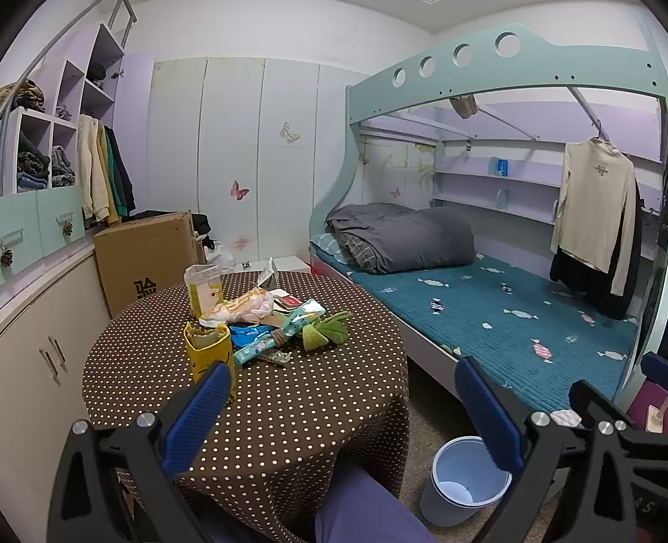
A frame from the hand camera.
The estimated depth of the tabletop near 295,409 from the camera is 11 inches.
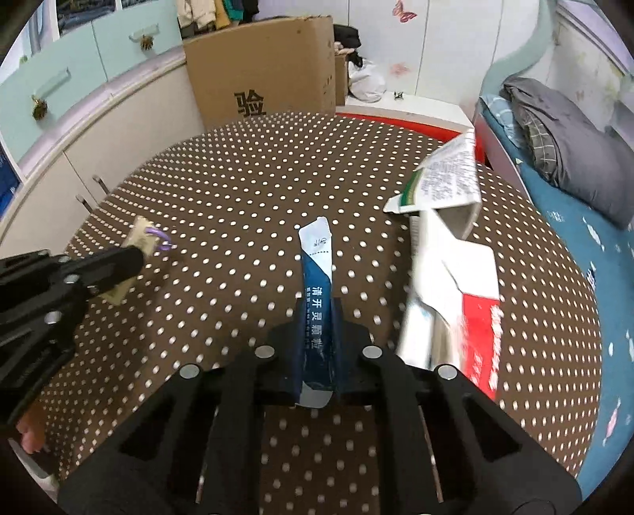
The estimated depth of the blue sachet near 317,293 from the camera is 5 inches.
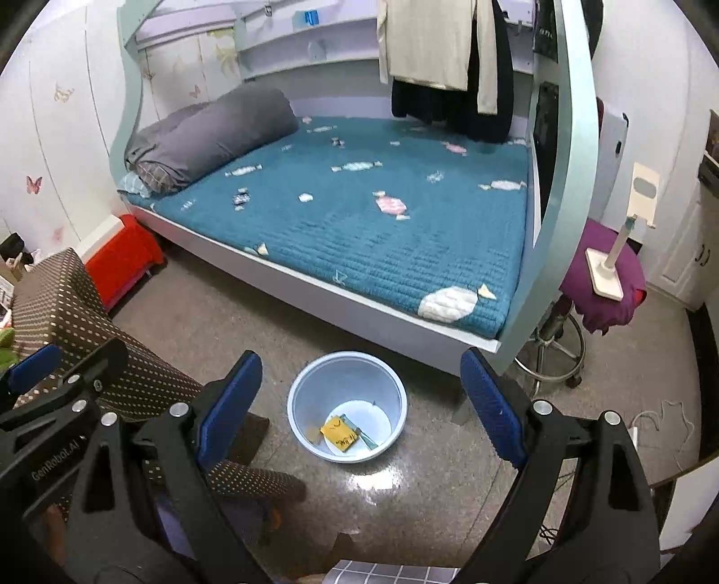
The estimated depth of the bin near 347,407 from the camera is 30 inches.
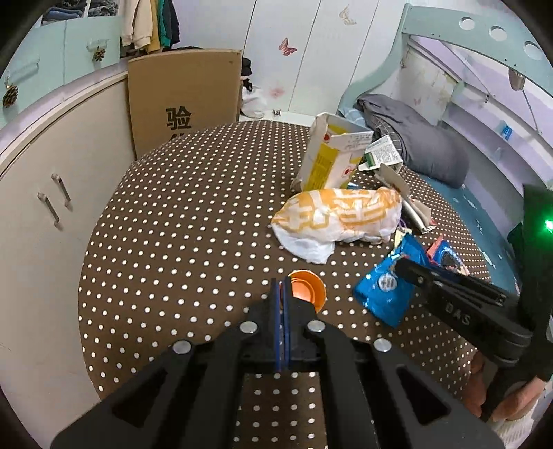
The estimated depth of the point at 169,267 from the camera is 6 inches.
